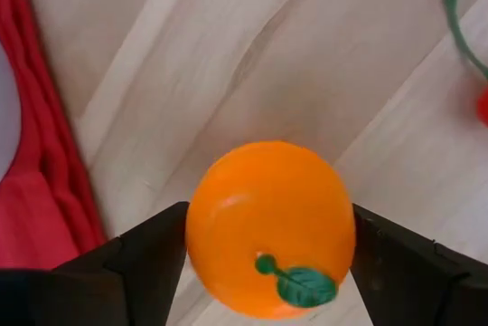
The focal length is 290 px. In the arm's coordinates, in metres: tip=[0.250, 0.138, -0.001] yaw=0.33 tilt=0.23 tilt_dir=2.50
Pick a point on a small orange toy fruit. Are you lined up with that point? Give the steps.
Small orange toy fruit: at (271, 225)
Going straight down, the gripper lands at: (260, 217)
Gap right in the picture ≈ 0.004 m
Gap up in the picture ≈ 0.010 m, ignoring height (the point only appears below the landing spot because of the viewpoint)
Picture right, in the arm's axes = (cos(yaw), sin(yaw)) = (cos(0.33), sin(0.33)) = (0.946, 0.324)
Picture up, in the arm's axes = (-sin(yaw), cos(yaw)) = (-0.324, 0.946)
Move = gap right × picture right + gap up × picture up = 0.004 × (0.946, 0.324) + 0.010 × (-0.324, 0.946) = (0.001, 0.011) m
Target = tip + move = (0.250, 0.138) + (0.001, 0.011) = (0.251, 0.149) m
Distance to move = √(0.001² + 0.011²) = 0.011 m
Lined up (within 0.02 m)? 0.011 < 0.02, so yes
